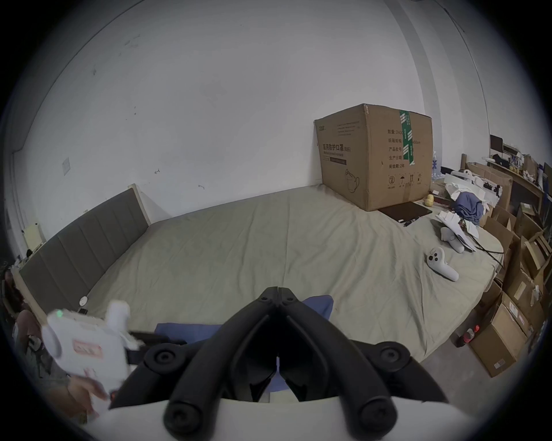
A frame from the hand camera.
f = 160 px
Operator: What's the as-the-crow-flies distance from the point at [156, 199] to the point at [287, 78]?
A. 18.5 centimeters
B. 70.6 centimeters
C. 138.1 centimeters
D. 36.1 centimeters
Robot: C
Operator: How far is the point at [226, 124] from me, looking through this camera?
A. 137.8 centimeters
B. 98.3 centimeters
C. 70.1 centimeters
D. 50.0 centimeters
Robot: B
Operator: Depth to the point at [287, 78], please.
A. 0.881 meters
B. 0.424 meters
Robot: A
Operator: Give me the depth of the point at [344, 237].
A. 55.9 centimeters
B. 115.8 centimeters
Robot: A
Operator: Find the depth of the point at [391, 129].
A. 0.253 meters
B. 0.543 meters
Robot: B
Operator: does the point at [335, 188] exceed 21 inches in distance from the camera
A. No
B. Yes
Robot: B
